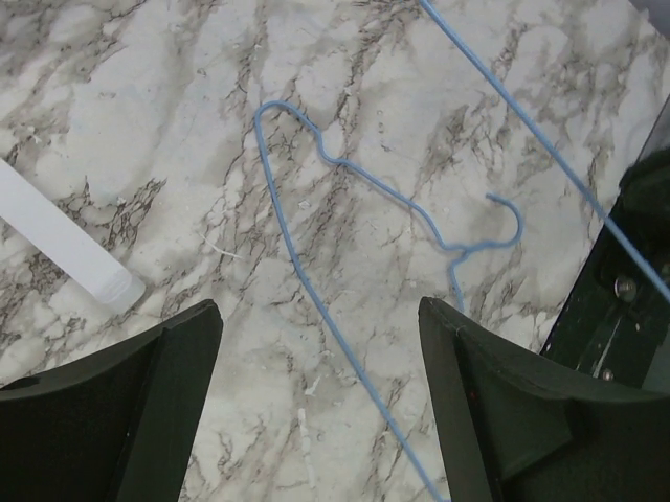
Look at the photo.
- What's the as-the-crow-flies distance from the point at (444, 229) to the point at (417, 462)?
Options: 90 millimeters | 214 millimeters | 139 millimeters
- 214 millimeters
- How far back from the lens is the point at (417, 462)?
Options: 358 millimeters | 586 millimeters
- 358 millimeters
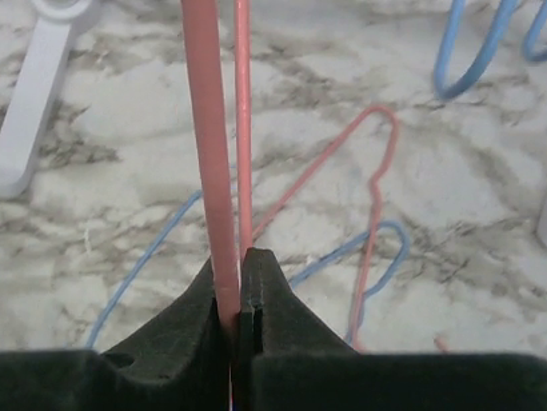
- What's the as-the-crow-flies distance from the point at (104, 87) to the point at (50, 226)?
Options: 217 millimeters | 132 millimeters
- 132 millimeters
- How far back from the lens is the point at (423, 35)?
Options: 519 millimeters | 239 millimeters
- 519 millimeters
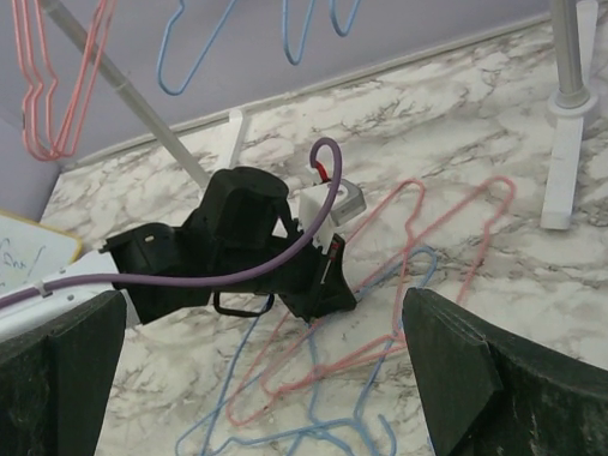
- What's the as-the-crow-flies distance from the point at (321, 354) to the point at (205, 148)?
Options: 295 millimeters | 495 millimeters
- 495 millimeters
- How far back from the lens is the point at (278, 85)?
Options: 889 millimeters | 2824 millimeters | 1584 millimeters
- 889 millimeters
